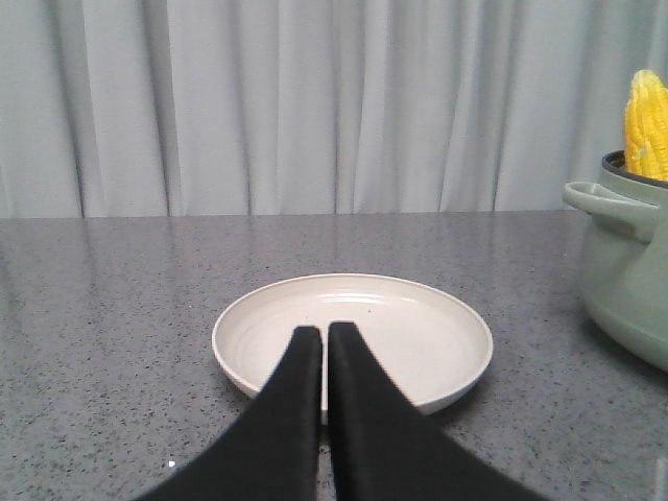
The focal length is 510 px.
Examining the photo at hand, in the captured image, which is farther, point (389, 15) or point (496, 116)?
point (496, 116)

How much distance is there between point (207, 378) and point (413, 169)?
503 millimetres

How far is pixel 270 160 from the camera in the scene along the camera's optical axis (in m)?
0.759

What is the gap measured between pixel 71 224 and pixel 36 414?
1.489 ft

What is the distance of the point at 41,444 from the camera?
30.0cm

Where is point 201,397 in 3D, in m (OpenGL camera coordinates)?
(-0.078, -0.109, -0.341)

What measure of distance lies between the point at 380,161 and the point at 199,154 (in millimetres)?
259

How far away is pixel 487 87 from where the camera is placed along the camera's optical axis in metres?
0.735

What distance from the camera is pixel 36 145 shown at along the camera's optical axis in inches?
28.67

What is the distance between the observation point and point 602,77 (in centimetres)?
74.5

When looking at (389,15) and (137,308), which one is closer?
(137,308)

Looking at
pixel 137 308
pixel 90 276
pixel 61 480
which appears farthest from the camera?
pixel 90 276

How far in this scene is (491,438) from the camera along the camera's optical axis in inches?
11.81

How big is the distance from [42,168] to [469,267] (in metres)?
0.594

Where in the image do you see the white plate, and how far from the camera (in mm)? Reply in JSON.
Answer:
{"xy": [418, 334], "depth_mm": 400}

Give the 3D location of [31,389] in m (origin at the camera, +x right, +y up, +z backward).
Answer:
(-0.194, -0.107, -0.351)

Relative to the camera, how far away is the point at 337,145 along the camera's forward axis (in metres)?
0.761

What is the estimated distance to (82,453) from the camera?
0.292 metres
